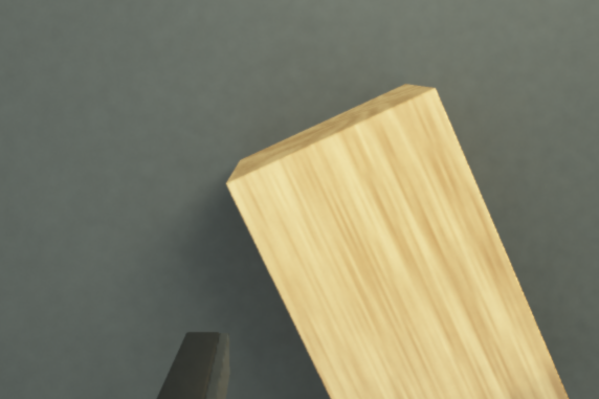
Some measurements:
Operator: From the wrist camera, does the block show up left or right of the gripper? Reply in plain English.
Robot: Left, judging by the image.
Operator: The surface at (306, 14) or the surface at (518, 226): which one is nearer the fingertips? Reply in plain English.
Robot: That's the surface at (518, 226).
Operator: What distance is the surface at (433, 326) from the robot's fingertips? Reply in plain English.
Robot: That's about 10 mm.
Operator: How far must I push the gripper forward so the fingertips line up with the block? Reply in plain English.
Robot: It's 10 mm.
